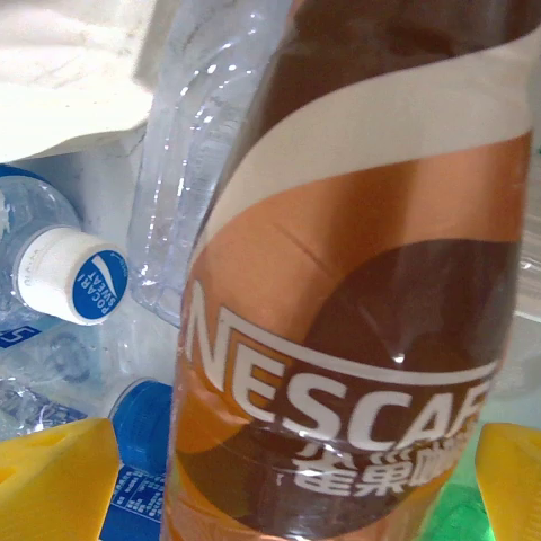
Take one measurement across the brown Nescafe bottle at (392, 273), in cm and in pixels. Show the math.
Physical size ≈ 4.5 cm
Edge pixels: (194, 252), (514, 286)
Size in pixels = √((514 - 194)² + (286 - 252)²) = 322 px
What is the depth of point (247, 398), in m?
0.062
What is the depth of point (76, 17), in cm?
9.3
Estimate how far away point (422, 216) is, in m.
0.051
